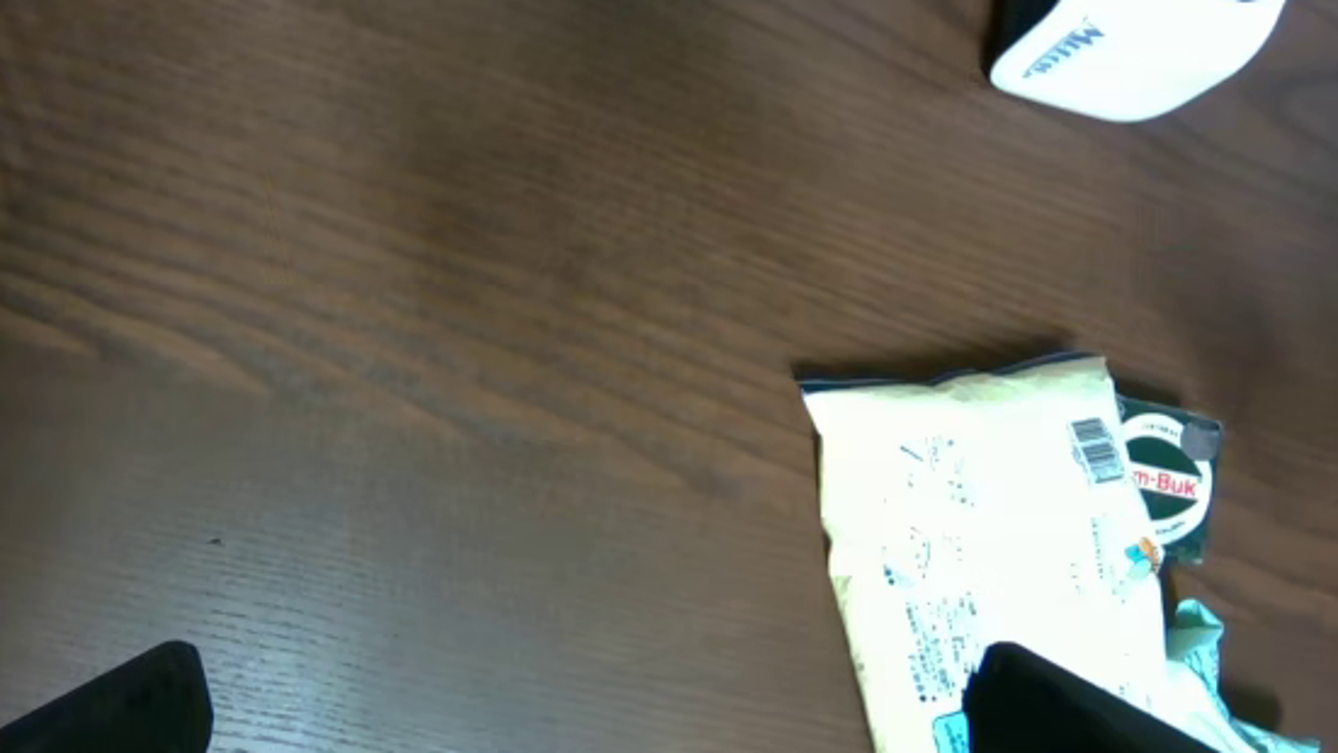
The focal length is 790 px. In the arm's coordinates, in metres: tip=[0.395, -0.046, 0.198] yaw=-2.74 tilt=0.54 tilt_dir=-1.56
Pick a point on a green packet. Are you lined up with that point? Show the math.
Green packet: pixel (1171, 436)
Where the gripper would land: (455, 521)
Gap right in the picture ≈ 0.298 m
Gap up in the picture ≈ 0.037 m
Picture right, in the arm's axes = (cos(yaw), sin(yaw)) = (cos(-2.74), sin(-2.74)) = (-0.920, -0.391)
Picture up, in the arm's axes = (-sin(yaw), cos(yaw)) = (0.391, -0.920)
Move = gap right × picture right + gap up × picture up = 0.298 × (-0.920, -0.391) + 0.037 × (0.391, -0.920) = (-0.260, -0.151) m
Target = tip + move = (0.395, -0.046) + (-0.260, -0.151) = (0.135, -0.197) m
Distance to move = √((-0.260)² + (-0.151)²) = 0.301 m
Lined up (within 0.02 m)? 0.301 ≥ 0.02, so no
